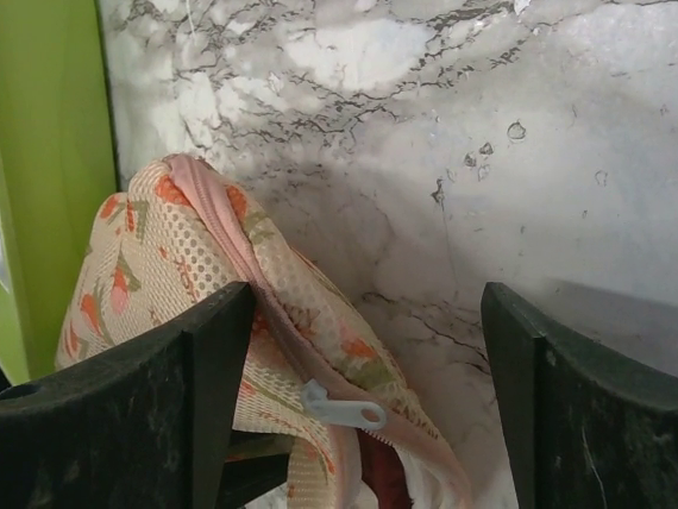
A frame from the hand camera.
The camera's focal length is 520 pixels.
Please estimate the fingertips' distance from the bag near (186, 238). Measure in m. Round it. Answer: about 0.06 m
